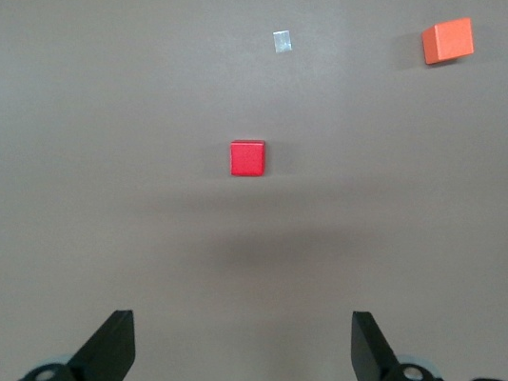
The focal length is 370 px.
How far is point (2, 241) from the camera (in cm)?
63.2
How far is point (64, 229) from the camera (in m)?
0.625
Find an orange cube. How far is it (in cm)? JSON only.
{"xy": [447, 40], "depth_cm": 51.0}
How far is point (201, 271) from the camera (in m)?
0.631
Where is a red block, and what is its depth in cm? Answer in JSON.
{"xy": [246, 151], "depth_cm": 54.2}
